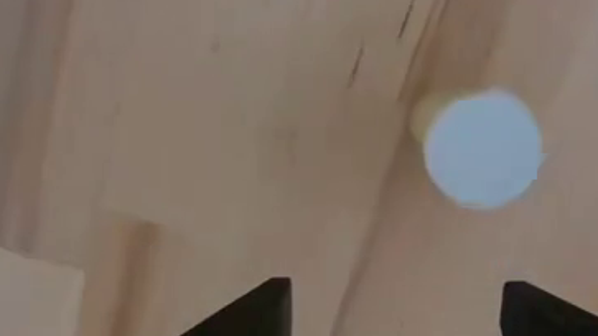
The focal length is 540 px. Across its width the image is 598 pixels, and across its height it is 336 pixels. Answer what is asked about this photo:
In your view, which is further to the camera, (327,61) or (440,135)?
(327,61)

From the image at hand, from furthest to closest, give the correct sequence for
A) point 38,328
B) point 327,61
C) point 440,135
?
point 38,328, point 327,61, point 440,135

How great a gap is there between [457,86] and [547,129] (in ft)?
0.114

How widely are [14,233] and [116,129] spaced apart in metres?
0.055

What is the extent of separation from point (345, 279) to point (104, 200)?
8.9 cm

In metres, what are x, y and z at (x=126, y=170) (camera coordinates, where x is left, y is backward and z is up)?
(0.059, -0.191, -0.001)

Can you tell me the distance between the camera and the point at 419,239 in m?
0.187

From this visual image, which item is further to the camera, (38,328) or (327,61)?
(38,328)

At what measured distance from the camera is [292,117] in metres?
0.182

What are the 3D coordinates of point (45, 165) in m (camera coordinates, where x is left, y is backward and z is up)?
(0.086, -0.193, 0.000)

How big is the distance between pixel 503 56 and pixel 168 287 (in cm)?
14.2

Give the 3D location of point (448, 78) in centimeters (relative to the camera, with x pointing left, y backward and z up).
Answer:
(-5.0, -17.5, 3.0)

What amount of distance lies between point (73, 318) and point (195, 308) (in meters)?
0.046

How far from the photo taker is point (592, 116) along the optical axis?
17.3cm

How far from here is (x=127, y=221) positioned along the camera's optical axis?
194mm

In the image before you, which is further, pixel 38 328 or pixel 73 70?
pixel 38 328

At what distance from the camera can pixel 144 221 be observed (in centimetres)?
19.4

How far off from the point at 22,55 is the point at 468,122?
14.6cm

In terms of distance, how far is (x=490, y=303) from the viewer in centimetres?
19.0

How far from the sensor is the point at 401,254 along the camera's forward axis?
7.45 inches

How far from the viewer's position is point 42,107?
189 mm

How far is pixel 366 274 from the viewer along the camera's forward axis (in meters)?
0.192

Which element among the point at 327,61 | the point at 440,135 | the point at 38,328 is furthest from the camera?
the point at 38,328
